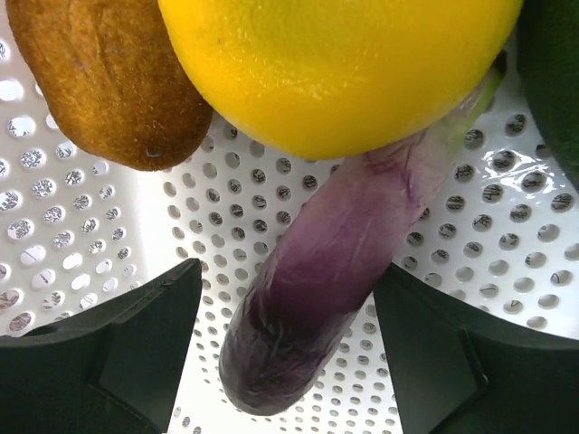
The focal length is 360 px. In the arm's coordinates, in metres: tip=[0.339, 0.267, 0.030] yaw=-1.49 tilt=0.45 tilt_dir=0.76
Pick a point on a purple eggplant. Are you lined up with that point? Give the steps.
Purple eggplant: at (304, 298)
Where the gripper would land: (286, 266)
Offset right in the picture ≈ 0.018 m
Offset up in the picture ≈ 0.019 m (measured parallel to the ground, though from here the point appears below the landing spot)
Picture right, in the arm's axes = (cos(yaw), sin(yaw)) = (cos(-1.49), sin(-1.49)) = (0.081, -0.997)
Picture up, in the arm's axes = (-sin(yaw), cos(yaw)) = (0.997, 0.081)
Move = offset right × picture right + offset up × picture up = 0.018 × (0.081, -0.997) + 0.019 × (0.997, 0.081) = (0.020, -0.016) m
Target = tip + move = (0.339, 0.267) + (0.020, -0.016) = (0.359, 0.251) m
Distance to move = √(0.020² + (-0.016)²) = 0.026 m
Lined up (within 0.02 m)? 0.026 ≥ 0.02, so no
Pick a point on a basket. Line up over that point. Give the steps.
Basket: at (91, 226)
Where the gripper would land: (286, 266)
Offset right in the picture ≈ -0.081 m
Offset up in the picture ≈ 0.015 m
Picture right, in the arm's axes = (cos(yaw), sin(yaw)) = (cos(-1.49), sin(-1.49)) = (0.081, -0.997)
Picture up, in the arm's axes = (-sin(yaw), cos(yaw)) = (0.997, 0.081)
Move = offset right × picture right + offset up × picture up = -0.081 × (0.081, -0.997) + 0.015 × (0.997, 0.081) = (0.008, 0.082) m
Target = tip + move = (0.339, 0.267) + (0.008, 0.082) = (0.347, 0.349) m
Distance to move = √(0.008² + 0.082²) = 0.082 m
Lined up before moving (within 0.02 m)? 0.082 ≥ 0.02, so no
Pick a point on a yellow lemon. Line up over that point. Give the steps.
Yellow lemon: at (322, 79)
Where the gripper would land: (286, 266)
Offset right in the picture ≈ 0.023 m
Offset up in the picture ≈ 0.081 m
Picture right, in the arm's axes = (cos(yaw), sin(yaw)) = (cos(-1.49), sin(-1.49)) = (0.081, -0.997)
Picture up, in the arm's axes = (-sin(yaw), cos(yaw)) = (0.997, 0.081)
Move = offset right × picture right + offset up × picture up = 0.023 × (0.081, -0.997) + 0.081 × (0.997, 0.081) = (0.083, -0.016) m
Target = tip + move = (0.339, 0.267) + (0.083, -0.016) = (0.422, 0.251) m
Distance to move = √(0.083² + (-0.016)²) = 0.085 m
Lined up before moving (within 0.02 m)? 0.085 ≥ 0.02, so no
